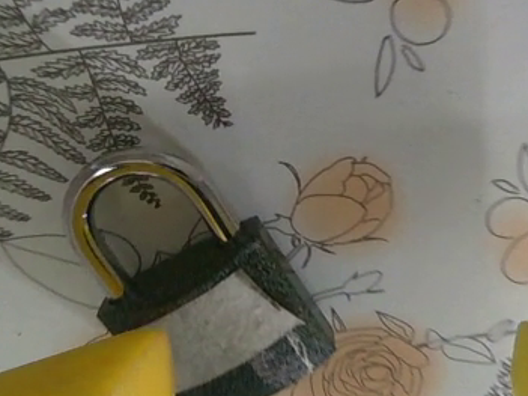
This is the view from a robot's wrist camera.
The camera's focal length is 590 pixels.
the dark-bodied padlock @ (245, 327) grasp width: 3 cm
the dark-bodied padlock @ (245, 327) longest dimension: 5 cm
